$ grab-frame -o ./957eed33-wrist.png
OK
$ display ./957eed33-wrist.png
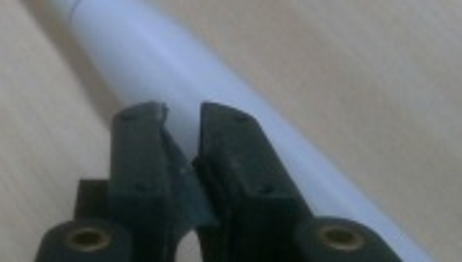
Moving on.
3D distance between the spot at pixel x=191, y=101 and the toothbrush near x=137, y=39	0.021m
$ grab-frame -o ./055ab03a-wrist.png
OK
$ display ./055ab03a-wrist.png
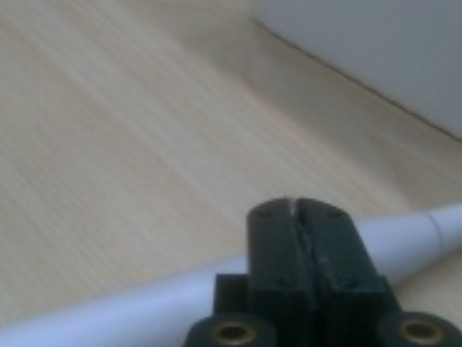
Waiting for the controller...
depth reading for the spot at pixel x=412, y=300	0.171m
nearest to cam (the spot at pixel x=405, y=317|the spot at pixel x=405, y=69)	the spot at pixel x=405, y=317
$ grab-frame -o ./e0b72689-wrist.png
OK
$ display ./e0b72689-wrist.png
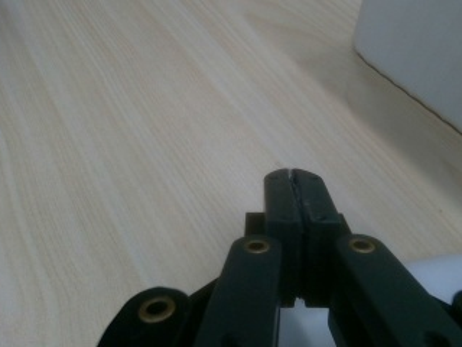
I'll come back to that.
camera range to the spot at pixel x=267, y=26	0.207m
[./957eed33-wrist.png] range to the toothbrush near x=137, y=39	0.122m
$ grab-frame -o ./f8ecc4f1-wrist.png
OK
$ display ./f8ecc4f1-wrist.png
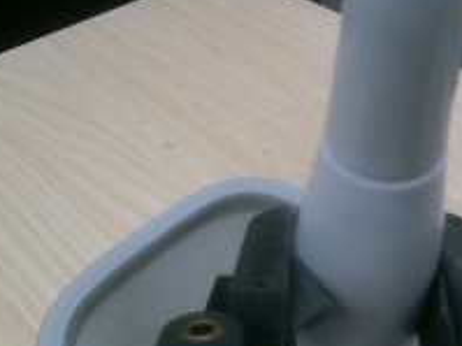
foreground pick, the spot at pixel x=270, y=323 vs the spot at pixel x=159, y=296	the spot at pixel x=270, y=323
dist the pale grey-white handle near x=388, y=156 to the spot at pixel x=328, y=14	0.390m
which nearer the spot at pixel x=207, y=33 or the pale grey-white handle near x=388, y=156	the pale grey-white handle near x=388, y=156
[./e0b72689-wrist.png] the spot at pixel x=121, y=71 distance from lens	0.195m
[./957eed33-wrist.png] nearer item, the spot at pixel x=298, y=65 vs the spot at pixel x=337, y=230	the spot at pixel x=337, y=230
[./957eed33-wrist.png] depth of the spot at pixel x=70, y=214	0.128m
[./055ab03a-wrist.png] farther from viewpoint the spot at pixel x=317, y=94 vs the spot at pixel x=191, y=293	the spot at pixel x=317, y=94
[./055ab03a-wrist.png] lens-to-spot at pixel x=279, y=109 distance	0.229m
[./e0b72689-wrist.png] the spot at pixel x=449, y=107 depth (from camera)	0.149m
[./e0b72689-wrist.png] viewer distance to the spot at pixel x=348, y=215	0.139m
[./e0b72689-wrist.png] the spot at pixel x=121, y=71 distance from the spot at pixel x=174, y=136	0.061m
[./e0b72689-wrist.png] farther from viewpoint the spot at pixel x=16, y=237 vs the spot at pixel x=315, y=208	the spot at pixel x=16, y=237
